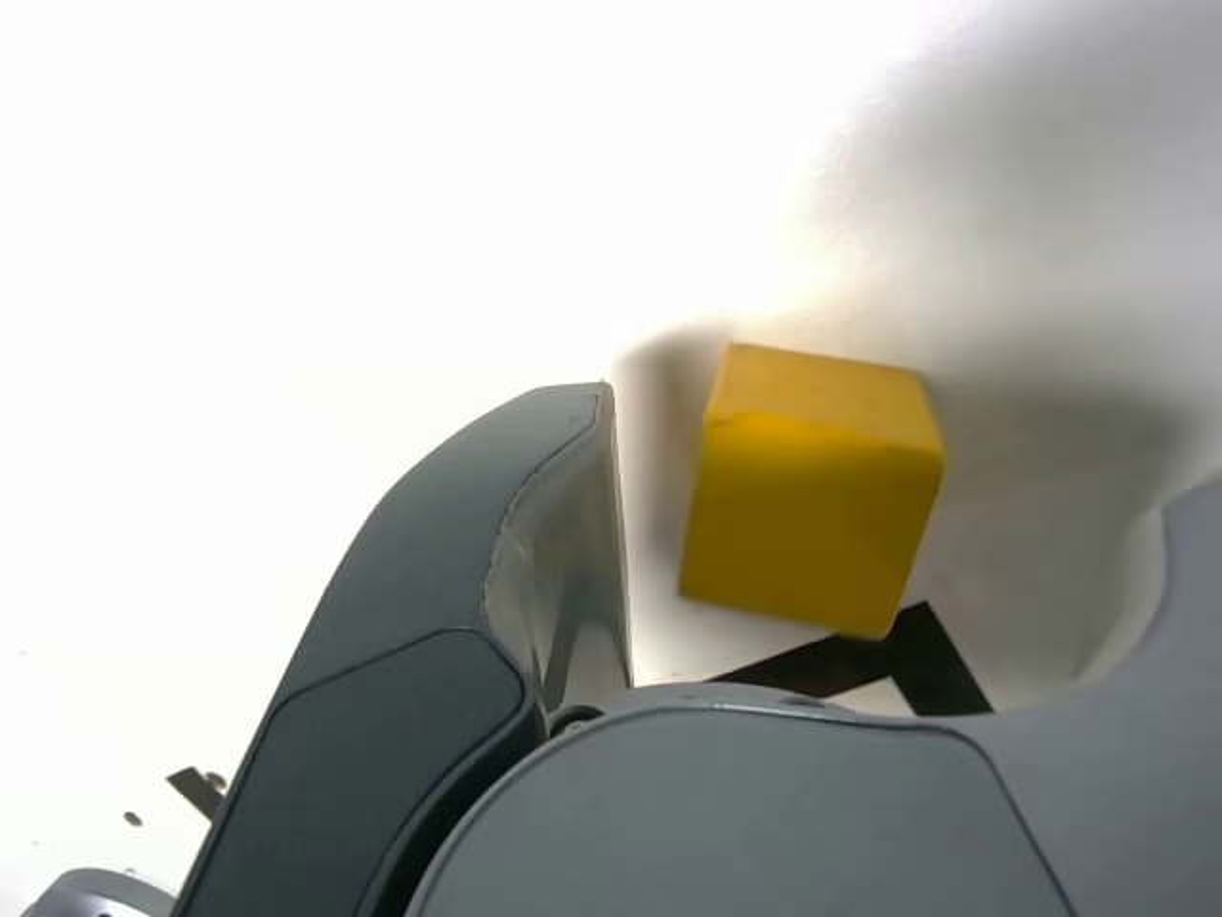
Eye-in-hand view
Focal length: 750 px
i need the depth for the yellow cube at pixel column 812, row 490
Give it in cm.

12.5cm

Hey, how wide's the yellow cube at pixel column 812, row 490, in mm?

39mm

